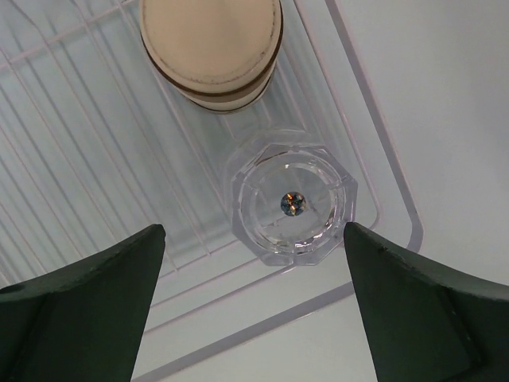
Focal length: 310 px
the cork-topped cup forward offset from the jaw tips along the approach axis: 6 cm.
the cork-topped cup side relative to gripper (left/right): Left.
